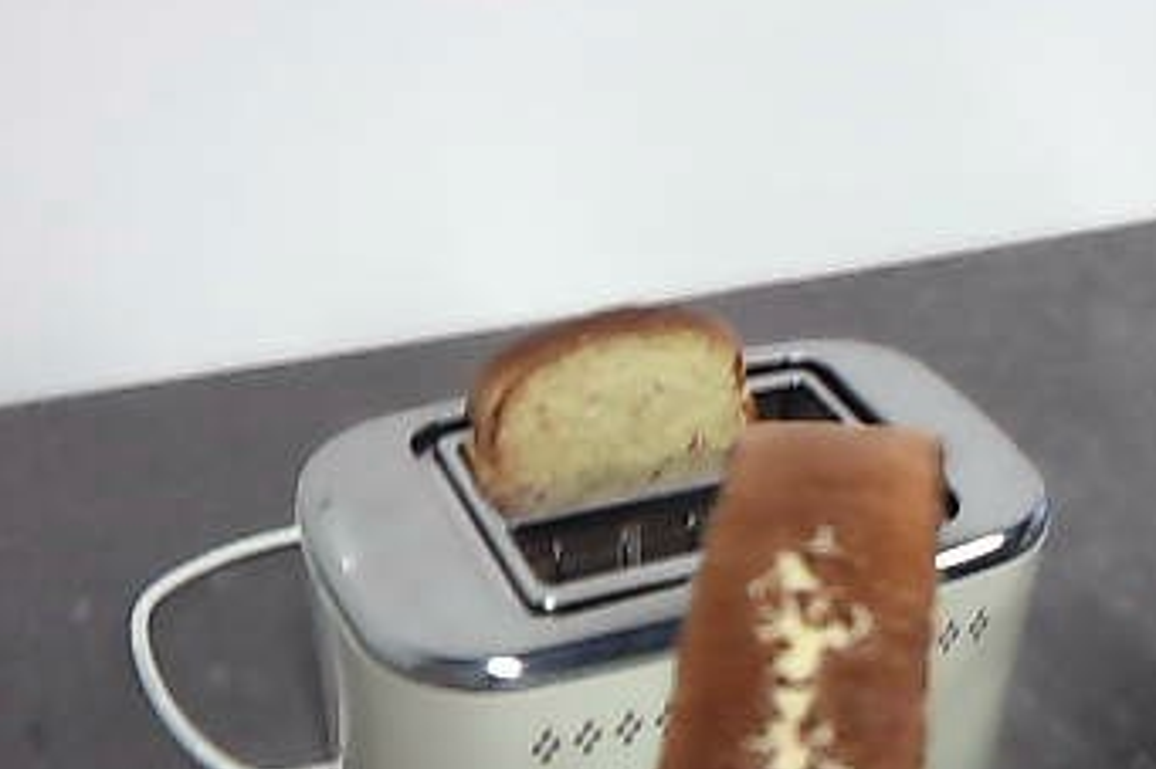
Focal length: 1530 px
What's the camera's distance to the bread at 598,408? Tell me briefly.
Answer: Close to 52.8 centimeters.
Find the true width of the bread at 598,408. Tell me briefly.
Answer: About 6.2 centimeters across.
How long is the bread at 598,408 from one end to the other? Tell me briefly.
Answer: Best guess, 9.8 centimeters.
